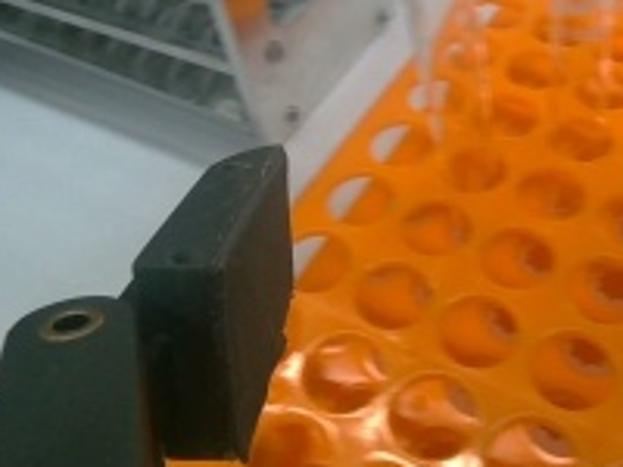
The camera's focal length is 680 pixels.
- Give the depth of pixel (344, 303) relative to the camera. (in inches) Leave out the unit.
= 6.4
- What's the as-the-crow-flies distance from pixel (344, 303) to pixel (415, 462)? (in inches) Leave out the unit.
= 1.6
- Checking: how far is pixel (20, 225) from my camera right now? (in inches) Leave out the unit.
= 10.8
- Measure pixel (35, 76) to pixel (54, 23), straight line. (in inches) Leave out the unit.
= 1.4
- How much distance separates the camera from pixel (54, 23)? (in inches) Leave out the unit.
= 12.1
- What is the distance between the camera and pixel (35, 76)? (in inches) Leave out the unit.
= 13.1
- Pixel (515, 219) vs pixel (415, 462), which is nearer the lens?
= pixel (415, 462)
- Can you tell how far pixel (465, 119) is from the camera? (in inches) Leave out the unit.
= 7.6
